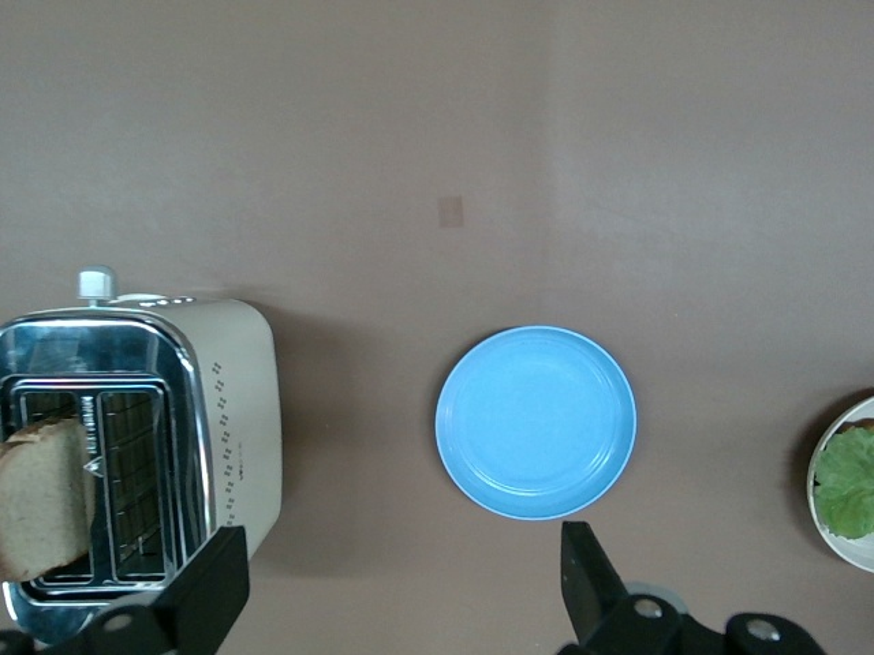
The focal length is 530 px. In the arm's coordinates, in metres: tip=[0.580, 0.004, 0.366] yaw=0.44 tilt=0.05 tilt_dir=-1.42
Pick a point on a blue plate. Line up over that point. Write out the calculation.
Blue plate: pixel (536, 426)
Going straight down, the gripper lands at: (437, 343)
Error right in the picture ≈ 0.099 m
Error up in the picture ≈ -0.086 m
Picture right, in the arm's axes = (cos(yaw), sin(yaw)) = (cos(0.44), sin(0.44)) = (0.905, 0.426)
Picture up, in the arm's axes = (-sin(yaw), cos(yaw)) = (-0.426, 0.905)
Move = error right × picture right + error up × picture up = 0.099 × (0.905, 0.426) + (-0.086) × (-0.426, 0.905) = (0.126, -0.036) m
Target = tip + move = (0.580, 0.004) + (0.126, -0.036) = (0.706, -0.032) m
Length of the move = √(0.126² + (-0.036)²) = 0.131 m
Lined up before moving (within 0.02 m)? 0.131 ≥ 0.02, so no
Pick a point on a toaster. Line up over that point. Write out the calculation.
Toaster: pixel (165, 378)
Going straight down, the gripper lands at: (437, 343)
Error right in the picture ≈ -0.180 m
Error up in the picture ≈ 0.009 m (as if seen from straight overhead; perspective puts the point's pixel below the landing spot)
Picture right, in the arm's axes = (cos(yaw), sin(yaw)) = (cos(0.44), sin(0.44)) = (0.905, 0.426)
Picture up, in the arm's axes = (-sin(yaw), cos(yaw)) = (-0.426, 0.905)
Move = error right × picture right + error up × picture up = -0.180 × (0.905, 0.426) + 0.009 × (-0.426, 0.905) = (-0.167, -0.069) m
Target = tip + move = (0.580, 0.004) + (-0.167, -0.069) = (0.413, -0.065) m
Length of the move = √((-0.167)² + (-0.069)²) = 0.181 m
Lined up before moving (within 0.02 m)? 0.181 ≥ 0.02, so no
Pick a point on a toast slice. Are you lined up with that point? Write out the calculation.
Toast slice: pixel (47, 490)
Going straight down, the gripper lands at: (437, 343)
Error right in the picture ≈ -0.264 m
Error up in the picture ≈ -0.065 m
Picture right, in the arm's axes = (cos(yaw), sin(yaw)) = (cos(0.44), sin(0.44)) = (0.905, 0.426)
Picture up, in the arm's axes = (-sin(yaw), cos(yaw)) = (-0.426, 0.905)
Move = error right × picture right + error up × picture up = -0.264 × (0.905, 0.426) + (-0.065) × (-0.426, 0.905) = (-0.211, -0.171) m
Target = tip + move = (0.580, 0.004) + (-0.211, -0.171) = (0.369, -0.167) m
Length of the move = √((-0.211)² + (-0.171)²) = 0.272 m
Lined up (within 0.02 m)? 0.272 ≥ 0.02, so no
